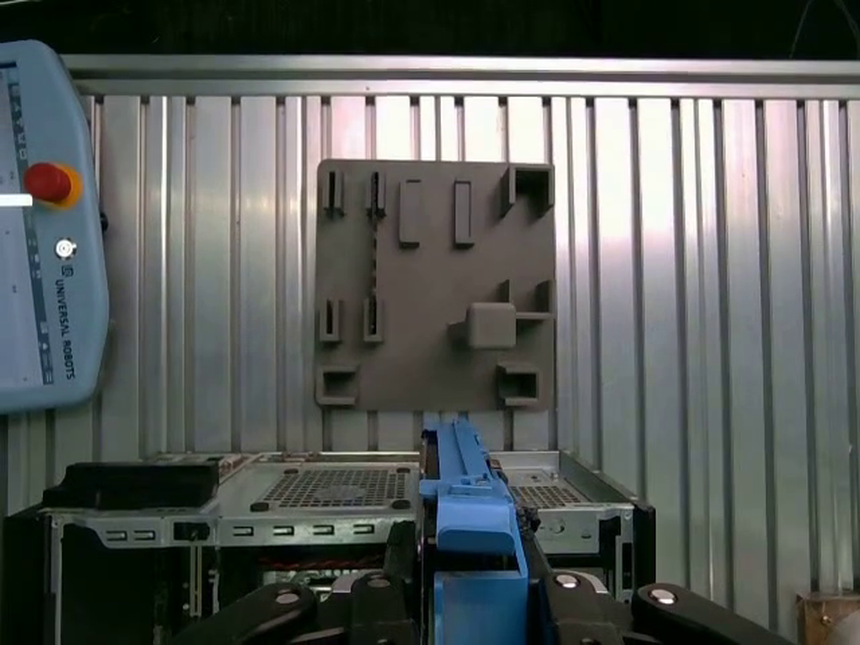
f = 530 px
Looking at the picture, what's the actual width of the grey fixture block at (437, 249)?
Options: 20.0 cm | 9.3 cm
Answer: 20.0 cm
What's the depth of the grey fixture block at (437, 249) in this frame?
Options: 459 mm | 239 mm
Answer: 459 mm
